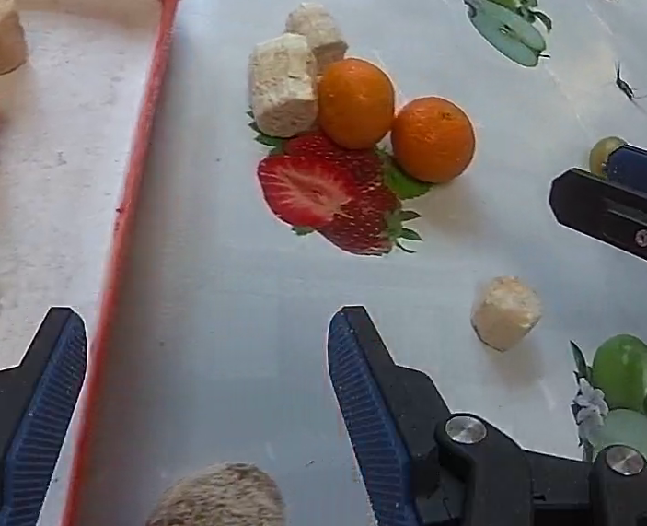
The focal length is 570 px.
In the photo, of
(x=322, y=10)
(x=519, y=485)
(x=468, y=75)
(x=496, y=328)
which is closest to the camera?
(x=519, y=485)

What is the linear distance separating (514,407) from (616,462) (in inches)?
5.18

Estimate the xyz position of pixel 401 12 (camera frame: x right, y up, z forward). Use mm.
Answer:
(48, 136, 294)

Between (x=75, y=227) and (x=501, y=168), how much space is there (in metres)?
0.191

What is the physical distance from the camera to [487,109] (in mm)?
277

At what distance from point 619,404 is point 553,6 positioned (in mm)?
281

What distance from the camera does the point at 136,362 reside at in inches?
6.66

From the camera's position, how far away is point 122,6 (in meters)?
0.231

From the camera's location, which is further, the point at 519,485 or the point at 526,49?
the point at 526,49

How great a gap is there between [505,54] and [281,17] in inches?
5.44

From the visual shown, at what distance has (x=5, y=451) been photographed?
0.071 m

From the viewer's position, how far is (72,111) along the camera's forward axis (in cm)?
19.8

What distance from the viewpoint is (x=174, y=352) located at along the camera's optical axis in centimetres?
17.5

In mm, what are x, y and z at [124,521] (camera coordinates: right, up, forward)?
(-53, -78, 147)

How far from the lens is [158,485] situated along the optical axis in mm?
155

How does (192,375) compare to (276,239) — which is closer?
(192,375)

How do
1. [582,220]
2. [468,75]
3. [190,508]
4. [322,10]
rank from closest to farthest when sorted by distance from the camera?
[190,508] < [582,220] < [322,10] < [468,75]

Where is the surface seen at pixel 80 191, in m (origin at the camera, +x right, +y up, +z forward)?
(-0.085, 0.024, 0.185)

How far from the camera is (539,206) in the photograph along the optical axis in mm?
257

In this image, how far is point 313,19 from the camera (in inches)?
9.19

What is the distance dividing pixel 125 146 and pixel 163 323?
0.071 meters

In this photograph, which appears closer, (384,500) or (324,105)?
(384,500)

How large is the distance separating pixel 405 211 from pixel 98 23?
0.158m
